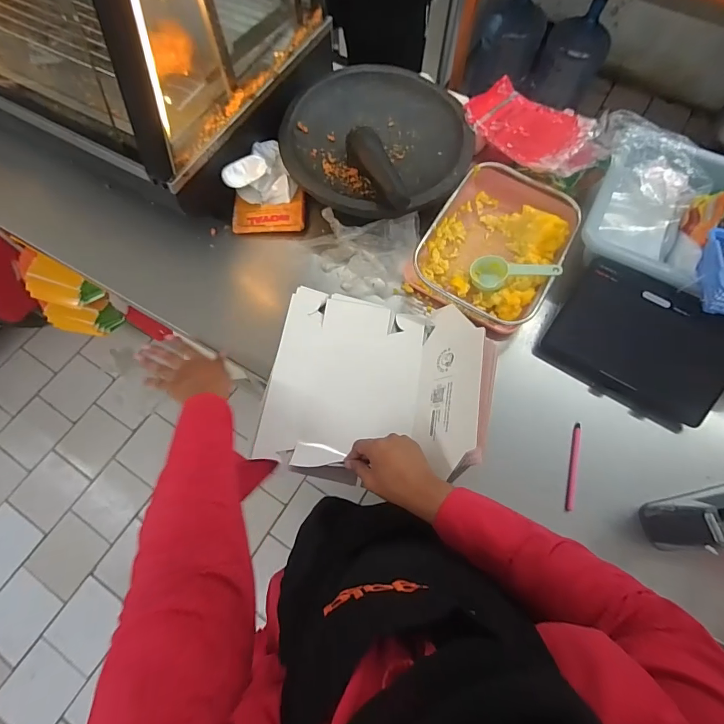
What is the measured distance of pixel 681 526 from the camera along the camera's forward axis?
49.4cm

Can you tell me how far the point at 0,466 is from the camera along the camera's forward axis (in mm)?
1294

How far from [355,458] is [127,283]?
2.862 feet

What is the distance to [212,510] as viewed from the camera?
1.343 ft

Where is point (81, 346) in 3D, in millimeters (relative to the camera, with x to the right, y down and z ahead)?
(-1014, -55, 1439)

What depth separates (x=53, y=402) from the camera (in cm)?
137.2

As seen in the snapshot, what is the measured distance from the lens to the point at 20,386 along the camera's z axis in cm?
139.1

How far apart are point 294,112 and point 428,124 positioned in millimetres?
247

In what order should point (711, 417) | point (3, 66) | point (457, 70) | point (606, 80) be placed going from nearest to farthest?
1. point (711, 417)
2. point (3, 66)
3. point (457, 70)
4. point (606, 80)

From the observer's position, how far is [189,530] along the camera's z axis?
1.258 ft

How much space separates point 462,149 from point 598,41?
1.37 meters

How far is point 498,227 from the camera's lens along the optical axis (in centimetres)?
72.1

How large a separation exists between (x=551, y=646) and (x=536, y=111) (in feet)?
2.70

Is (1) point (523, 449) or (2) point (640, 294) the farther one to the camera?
(1) point (523, 449)

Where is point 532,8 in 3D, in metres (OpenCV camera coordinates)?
(0.653, -1.357, 1.528)

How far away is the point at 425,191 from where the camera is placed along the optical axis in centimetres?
67.2

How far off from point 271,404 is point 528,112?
0.70 m

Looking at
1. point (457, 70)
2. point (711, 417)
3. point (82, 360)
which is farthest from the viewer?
point (457, 70)

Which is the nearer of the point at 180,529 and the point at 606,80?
the point at 180,529

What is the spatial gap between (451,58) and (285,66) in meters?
1.25

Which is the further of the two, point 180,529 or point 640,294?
point 640,294

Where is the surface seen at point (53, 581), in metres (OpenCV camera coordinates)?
(-0.922, 0.657, 1.191)

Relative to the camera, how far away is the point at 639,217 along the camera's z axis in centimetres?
65.2
